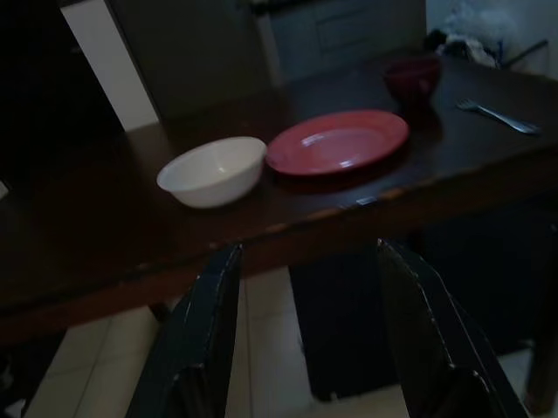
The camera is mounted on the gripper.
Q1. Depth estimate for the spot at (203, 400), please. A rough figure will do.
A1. 3 in.

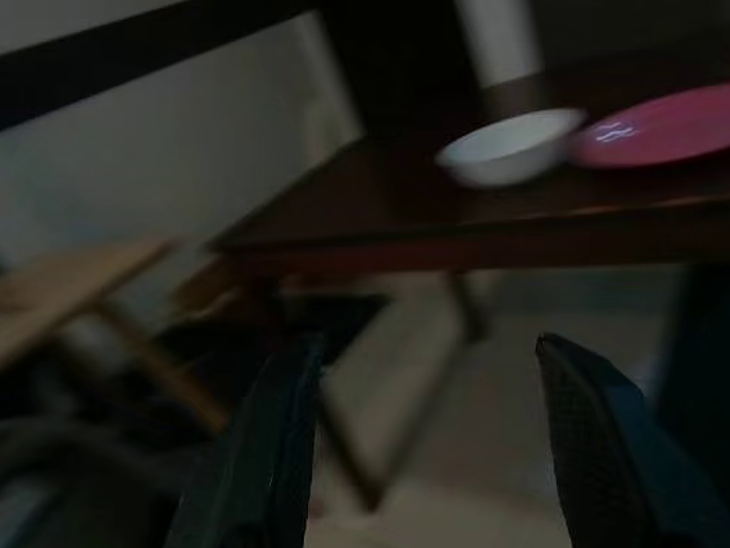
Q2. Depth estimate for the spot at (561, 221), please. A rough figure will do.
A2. 21 in.

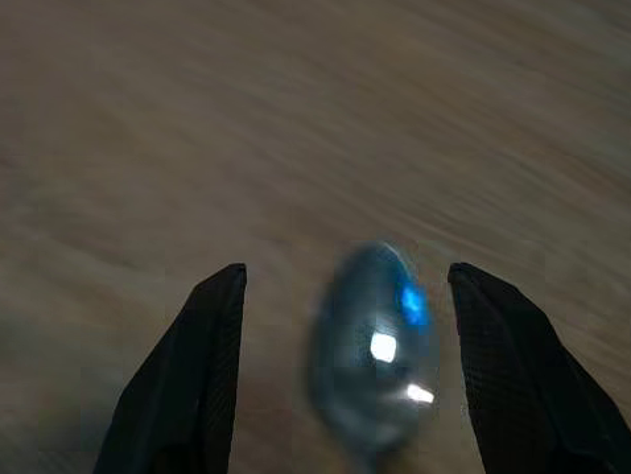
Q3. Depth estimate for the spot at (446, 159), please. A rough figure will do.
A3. 9 in.

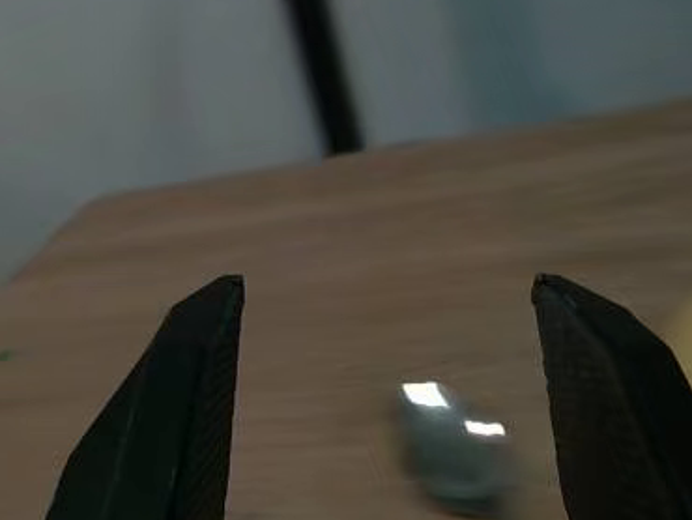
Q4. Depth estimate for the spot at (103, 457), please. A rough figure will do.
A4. 3 in.

